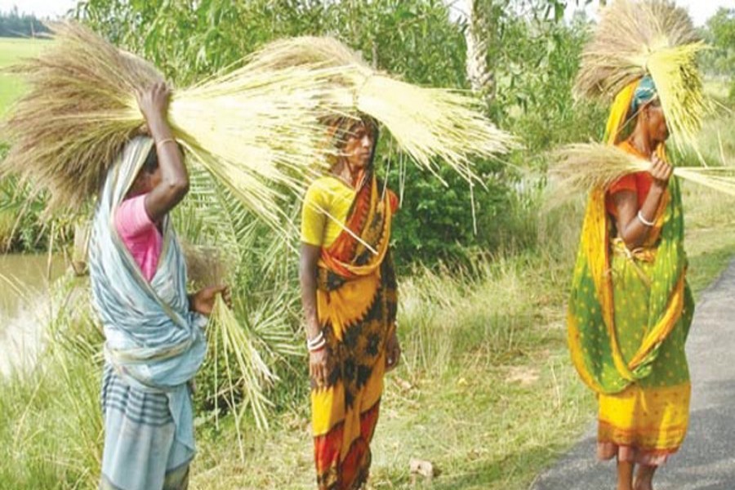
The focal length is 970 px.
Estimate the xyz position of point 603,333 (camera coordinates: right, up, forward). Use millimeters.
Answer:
(901, -339, 3723)

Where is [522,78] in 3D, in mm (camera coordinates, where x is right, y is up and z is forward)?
(1313, 1410, 8258)

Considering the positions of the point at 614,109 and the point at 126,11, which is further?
the point at 126,11

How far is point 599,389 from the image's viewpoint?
3725 mm

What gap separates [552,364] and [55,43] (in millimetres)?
3725

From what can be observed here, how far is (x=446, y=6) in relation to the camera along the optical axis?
7.14 m

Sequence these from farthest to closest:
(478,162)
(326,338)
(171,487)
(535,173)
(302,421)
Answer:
(535,173)
(478,162)
(302,421)
(326,338)
(171,487)

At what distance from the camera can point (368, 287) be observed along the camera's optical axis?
364cm

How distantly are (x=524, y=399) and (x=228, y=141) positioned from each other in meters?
2.88

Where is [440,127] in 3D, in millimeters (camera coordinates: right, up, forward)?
(247, 396, 3291)

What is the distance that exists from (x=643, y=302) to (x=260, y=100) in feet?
5.44

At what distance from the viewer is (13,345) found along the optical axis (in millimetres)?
6250

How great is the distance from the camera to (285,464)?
4629 millimetres

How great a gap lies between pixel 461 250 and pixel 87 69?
5375mm

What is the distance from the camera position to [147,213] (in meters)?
2.75

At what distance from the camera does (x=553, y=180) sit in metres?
4.06

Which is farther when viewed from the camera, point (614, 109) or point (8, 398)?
point (8, 398)

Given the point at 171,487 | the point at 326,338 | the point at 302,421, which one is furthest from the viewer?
the point at 302,421

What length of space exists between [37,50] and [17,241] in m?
9.47

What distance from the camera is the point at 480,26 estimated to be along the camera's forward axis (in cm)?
758

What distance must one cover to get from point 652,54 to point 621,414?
4.50 ft

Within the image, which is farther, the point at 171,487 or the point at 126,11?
the point at 126,11

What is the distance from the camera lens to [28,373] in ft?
19.0
